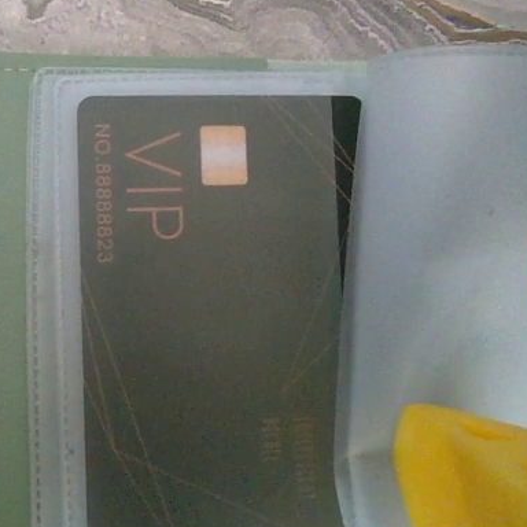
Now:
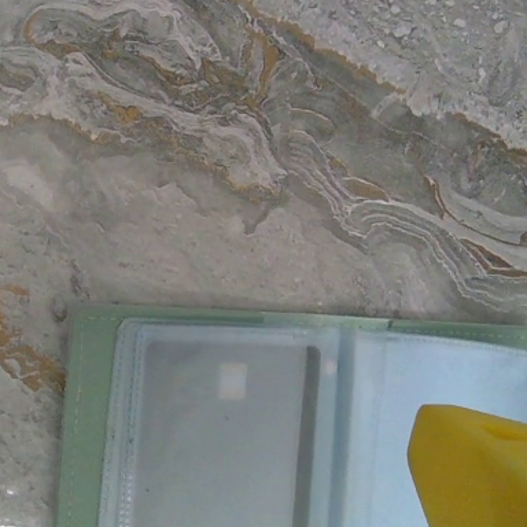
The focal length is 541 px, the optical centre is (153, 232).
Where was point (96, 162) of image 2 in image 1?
out of view
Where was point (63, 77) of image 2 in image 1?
out of view
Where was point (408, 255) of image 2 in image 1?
[305, 25]
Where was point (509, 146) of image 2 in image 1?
out of view
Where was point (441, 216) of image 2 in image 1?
out of view
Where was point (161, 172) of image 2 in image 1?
out of view
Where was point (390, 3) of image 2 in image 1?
out of view
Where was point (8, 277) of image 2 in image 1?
out of view
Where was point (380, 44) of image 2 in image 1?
out of view
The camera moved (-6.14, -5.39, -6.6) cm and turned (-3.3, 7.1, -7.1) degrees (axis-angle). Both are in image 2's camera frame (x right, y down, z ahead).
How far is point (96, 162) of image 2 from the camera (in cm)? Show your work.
Match in image 1: out of view, so can't triangulate
Estimated depth: about 16.2 cm
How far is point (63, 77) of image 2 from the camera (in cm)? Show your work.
Match in image 1: out of view, so can't triangulate
Estimated depth: about 16.2 cm
